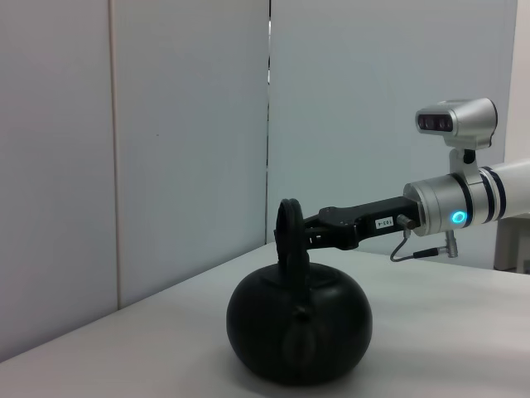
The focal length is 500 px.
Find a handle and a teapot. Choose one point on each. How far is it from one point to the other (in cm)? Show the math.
Handle: pixel (289, 232), depth ≈ 42.8 cm
Teapot: pixel (300, 327), depth ≈ 41.0 cm
Gap in the image plane ≈ 7.6 cm
Depth gap = 42.8 − 41.0 = 1.8 cm
Straight-line distance = √(gap in the image plane² + depth gap²) = √(7.6² + 1.8²) = 7.8 cm
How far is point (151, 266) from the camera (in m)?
0.666
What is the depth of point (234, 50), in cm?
81.2
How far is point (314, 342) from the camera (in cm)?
40.8
